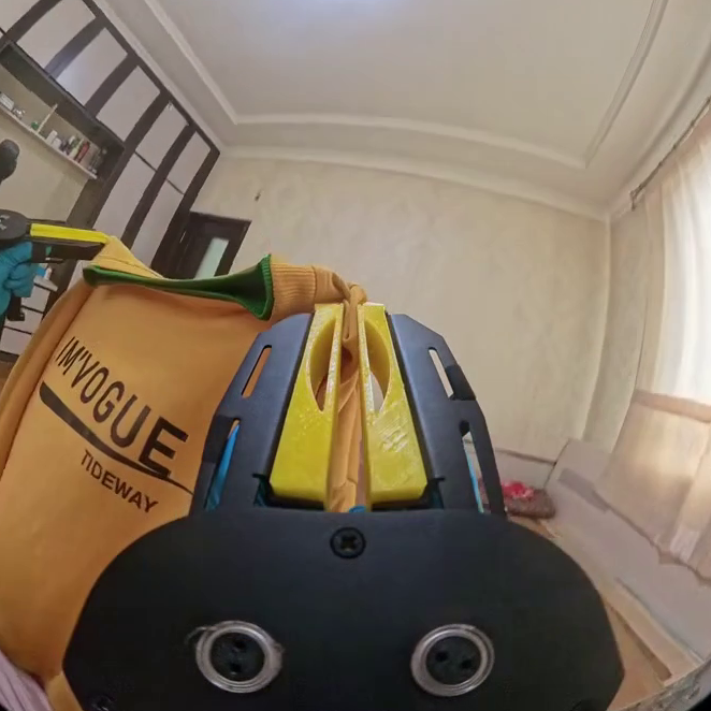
Estimate how far from the lens point (x=300, y=206) is.
1. 10.3 m 2. 1.7 m 3. 5.6 m 4. 3.1 m

4

What's the camera's distance to point (x=540, y=160)?
1. 2.2 m 2. 1.0 m

1

How far is point (x=360, y=240) from where the picture was taken?
1. 2.9 m 2. 5.1 m 3. 0.9 m 4. 1.6 m

1

how far between point (x=360, y=201) and point (x=360, y=240)
1. 0.8 m 2. 0.2 m 3. 0.5 m 4. 0.3 m

3

Is it more than 1.6 m from the camera to point (x=154, y=179)?
1. No 2. Yes

2

